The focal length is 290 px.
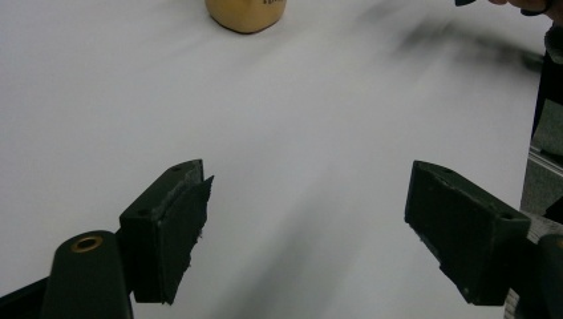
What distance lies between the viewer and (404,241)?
0.185 meters

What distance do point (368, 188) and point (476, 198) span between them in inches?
5.16

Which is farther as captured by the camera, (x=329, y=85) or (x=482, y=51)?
(x=482, y=51)

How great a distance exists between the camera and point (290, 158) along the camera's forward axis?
0.208 m

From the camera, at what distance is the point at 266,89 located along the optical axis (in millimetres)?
245

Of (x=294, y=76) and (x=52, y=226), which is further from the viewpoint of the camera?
(x=294, y=76)

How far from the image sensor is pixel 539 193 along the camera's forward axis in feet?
3.334

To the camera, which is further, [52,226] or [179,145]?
[179,145]

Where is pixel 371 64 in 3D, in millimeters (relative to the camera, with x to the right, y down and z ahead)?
(89, -95, 287)

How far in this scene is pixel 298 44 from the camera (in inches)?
11.35

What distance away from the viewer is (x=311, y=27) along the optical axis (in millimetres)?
309

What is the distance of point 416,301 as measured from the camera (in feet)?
0.540

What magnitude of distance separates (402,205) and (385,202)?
0.013 metres

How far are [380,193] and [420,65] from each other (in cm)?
17.3

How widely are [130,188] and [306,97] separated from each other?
0.151 meters

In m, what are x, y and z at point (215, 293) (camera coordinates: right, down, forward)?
(-0.035, 0.070, 0.152)

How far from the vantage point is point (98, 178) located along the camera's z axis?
0.178m
